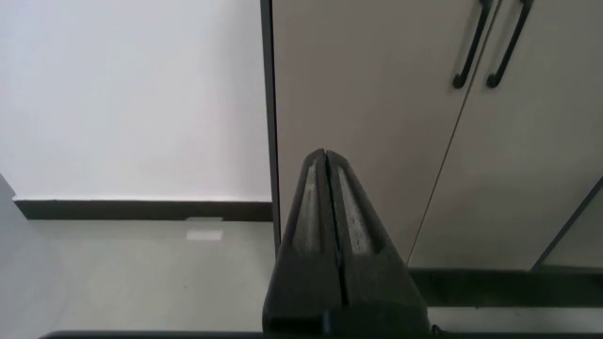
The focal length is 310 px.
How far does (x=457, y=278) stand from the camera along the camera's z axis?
50.5 cm

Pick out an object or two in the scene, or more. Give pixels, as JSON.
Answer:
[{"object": "grey floor", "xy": [132, 273]}]

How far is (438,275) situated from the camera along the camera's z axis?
1.655ft
